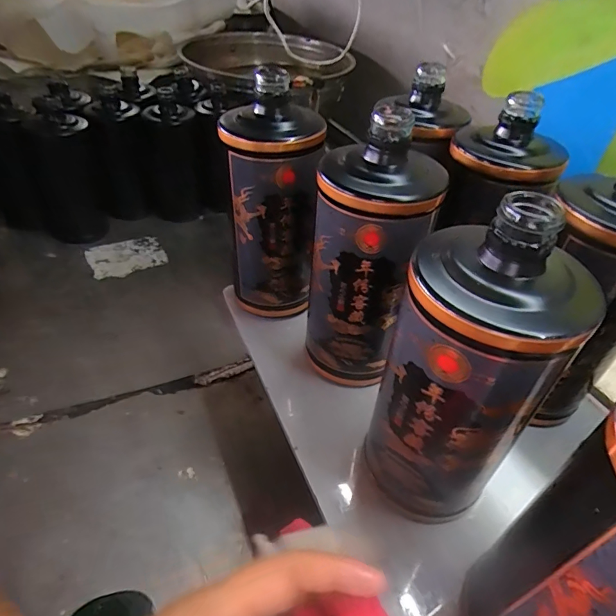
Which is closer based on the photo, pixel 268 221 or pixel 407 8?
pixel 268 221

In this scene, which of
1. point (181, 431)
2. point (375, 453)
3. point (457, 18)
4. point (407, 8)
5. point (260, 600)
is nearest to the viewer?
point (260, 600)

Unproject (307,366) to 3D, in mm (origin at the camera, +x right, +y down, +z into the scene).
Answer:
(-1, 48, 348)

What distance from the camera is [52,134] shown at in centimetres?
57.3

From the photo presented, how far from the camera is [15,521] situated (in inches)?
13.98

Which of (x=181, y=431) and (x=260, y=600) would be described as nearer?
(x=260, y=600)

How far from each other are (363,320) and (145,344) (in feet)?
1.060

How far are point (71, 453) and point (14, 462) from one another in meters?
0.048

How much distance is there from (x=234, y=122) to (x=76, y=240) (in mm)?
453

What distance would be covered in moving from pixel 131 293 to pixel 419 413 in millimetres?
488

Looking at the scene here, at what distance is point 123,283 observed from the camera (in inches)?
23.79

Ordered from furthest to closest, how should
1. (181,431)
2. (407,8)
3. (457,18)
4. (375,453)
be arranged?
(407,8), (457,18), (181,431), (375,453)

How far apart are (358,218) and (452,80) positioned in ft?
1.867

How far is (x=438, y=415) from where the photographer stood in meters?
0.203

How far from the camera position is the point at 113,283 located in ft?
1.975

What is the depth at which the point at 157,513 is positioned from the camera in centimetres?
37.6

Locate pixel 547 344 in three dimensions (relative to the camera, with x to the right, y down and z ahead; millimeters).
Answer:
(91, 14, 162)

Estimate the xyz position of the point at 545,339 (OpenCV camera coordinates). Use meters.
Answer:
(0.090, 0.012, 0.161)

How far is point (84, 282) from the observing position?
0.593 m

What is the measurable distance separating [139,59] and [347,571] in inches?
37.77

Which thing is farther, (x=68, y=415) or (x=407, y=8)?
(x=407, y=8)

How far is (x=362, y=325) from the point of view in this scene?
0.300 m

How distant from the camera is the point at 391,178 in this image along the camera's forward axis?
24.7cm
